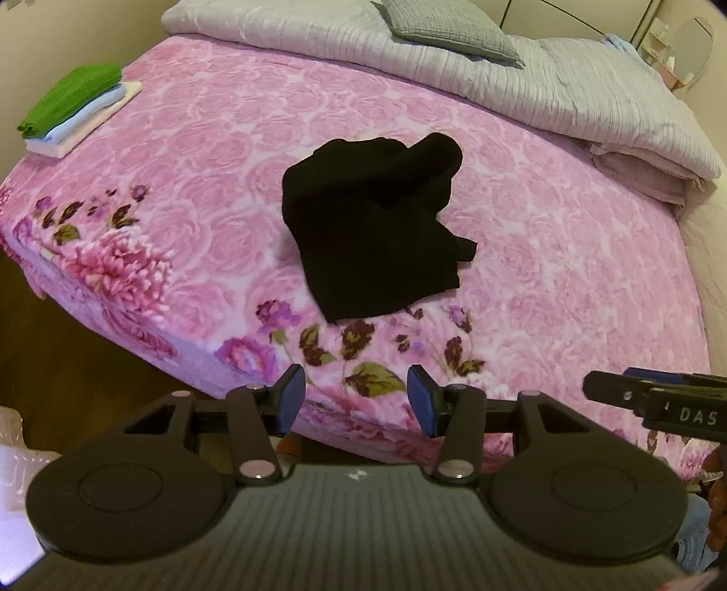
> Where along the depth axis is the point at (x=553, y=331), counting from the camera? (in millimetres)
514 mm.
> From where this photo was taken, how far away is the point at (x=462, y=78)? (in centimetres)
75.8 cm.
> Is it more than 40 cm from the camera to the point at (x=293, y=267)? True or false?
True.
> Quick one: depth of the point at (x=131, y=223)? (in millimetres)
502 mm.
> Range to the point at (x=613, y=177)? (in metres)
0.776 m.
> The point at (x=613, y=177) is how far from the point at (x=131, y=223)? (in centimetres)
125.4 cm.
